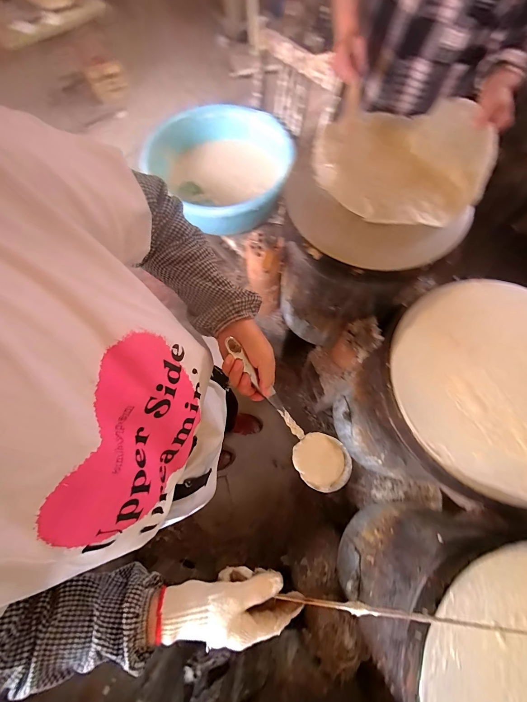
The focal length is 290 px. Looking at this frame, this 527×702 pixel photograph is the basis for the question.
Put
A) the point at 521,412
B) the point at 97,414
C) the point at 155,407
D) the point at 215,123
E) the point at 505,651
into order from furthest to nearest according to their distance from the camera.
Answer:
the point at 215,123
the point at 521,412
the point at 505,651
the point at 155,407
the point at 97,414

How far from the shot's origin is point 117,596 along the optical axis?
33.9cm

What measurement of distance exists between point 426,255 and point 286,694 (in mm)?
915

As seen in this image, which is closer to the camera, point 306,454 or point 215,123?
point 306,454

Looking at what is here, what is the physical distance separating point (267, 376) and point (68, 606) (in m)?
0.335

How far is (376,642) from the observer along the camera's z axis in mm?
561

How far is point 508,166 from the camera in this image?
146.0 centimetres

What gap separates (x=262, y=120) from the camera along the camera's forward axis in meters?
1.121

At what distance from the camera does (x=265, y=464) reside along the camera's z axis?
135.4 cm

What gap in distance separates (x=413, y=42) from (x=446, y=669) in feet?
4.022

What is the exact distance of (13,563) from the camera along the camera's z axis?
0.213 meters

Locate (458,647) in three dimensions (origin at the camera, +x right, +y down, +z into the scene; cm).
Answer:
(25.8, 39.4, 38.7)

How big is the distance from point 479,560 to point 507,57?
973mm

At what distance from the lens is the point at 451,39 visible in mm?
673

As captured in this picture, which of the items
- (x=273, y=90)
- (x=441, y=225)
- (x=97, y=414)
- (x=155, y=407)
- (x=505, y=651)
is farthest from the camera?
(x=273, y=90)

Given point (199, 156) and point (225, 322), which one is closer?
point (225, 322)

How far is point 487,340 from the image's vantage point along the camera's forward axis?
519 mm

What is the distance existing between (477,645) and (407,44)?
3.945ft

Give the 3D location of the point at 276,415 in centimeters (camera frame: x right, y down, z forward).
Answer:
(6.1, 30.9, 139.2)

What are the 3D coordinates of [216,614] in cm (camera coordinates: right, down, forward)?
(-5.4, 29.9, 33.1)

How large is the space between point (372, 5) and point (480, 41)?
27.5 cm

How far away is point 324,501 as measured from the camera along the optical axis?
1.225 m

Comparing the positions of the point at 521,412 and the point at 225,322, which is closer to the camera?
the point at 225,322
